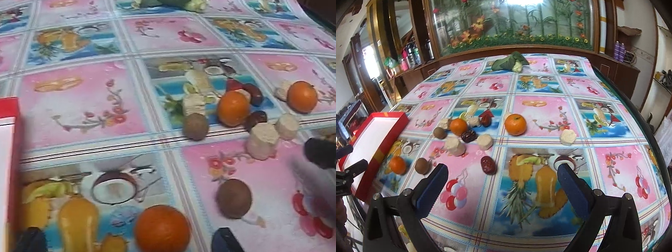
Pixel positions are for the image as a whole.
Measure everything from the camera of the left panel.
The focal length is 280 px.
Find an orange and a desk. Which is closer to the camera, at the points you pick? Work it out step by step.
Orange: at (162, 232), depth ≈ 14.9 cm
Desk: at (87, 40), depth ≈ 36.7 cm
Comparison: 14.9 < 36.7
Answer: orange
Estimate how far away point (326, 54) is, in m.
0.37
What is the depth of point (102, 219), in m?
0.18
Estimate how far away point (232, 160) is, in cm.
21.6
